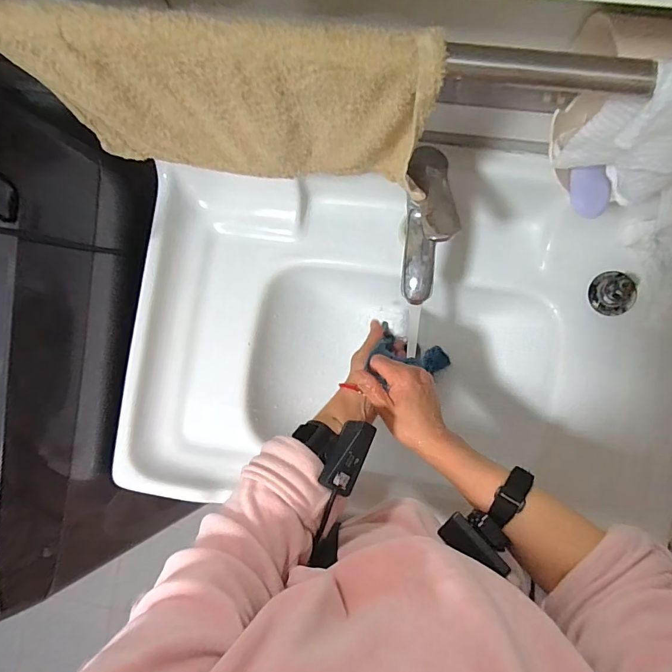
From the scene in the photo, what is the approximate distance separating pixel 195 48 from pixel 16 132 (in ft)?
0.94

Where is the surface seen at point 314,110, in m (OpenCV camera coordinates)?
(-0.014, -0.169, 0.345)

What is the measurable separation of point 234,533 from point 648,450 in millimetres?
483

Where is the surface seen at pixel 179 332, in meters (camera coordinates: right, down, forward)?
(-0.216, 0.001, 0.608)

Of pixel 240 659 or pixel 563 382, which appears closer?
pixel 240 659

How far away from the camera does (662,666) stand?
7.96 inches

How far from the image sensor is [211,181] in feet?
1.98

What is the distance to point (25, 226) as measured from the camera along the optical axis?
1.544ft

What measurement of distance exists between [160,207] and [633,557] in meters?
0.66

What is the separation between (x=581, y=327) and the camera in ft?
1.76

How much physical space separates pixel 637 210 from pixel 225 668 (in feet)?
2.00

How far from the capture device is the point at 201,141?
421 millimetres

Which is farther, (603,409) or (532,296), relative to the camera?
(532,296)

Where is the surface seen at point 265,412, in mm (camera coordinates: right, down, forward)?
(-101, 117, 614)

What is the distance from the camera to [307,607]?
27.3 centimetres

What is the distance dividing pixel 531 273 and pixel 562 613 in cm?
41.6

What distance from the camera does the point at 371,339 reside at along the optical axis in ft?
1.74

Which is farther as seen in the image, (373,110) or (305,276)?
(305,276)

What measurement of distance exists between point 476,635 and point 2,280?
542 mm

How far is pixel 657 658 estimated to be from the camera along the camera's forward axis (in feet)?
0.69

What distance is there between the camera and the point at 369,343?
1.724 feet

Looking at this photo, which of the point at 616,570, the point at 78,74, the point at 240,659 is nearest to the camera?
the point at 240,659

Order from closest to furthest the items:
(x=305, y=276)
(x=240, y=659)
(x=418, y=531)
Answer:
1. (x=240, y=659)
2. (x=418, y=531)
3. (x=305, y=276)
